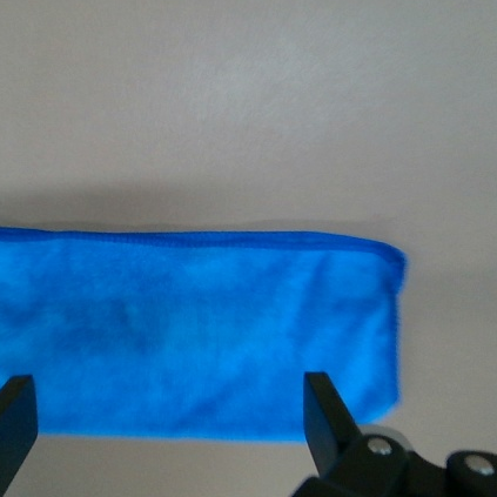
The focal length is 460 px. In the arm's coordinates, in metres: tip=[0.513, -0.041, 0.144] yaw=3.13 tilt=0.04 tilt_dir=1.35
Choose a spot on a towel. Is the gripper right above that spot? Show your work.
Towel: pixel (186, 331)
Spot straight below the gripper: (183, 279)
Gap right in the image: about 0.001 m
Gap up in the image: about -0.036 m
Image right, in the arm's axes = (cos(yaw), sin(yaw)) = (cos(3.13), sin(3.13)) = (-1.000, 0.012)
Image up, in the arm's axes = (-sin(yaw), cos(yaw)) = (-0.012, -1.000)
Move = gap right * image right + gap up * image up = 0.001 * (-1.000, 0.012) + (-0.036) * (-0.012, -1.000) = (-0.001, 0.036) m
New position = tip + move = (0.513, -0.041) + (-0.001, 0.036) = (0.512, -0.005) m
Length of the move = sqrt((-0.001)^2 + 0.036^2) = 0.036 m
Lined up (within 0.02 m)? 0.036 >= 0.02, so no
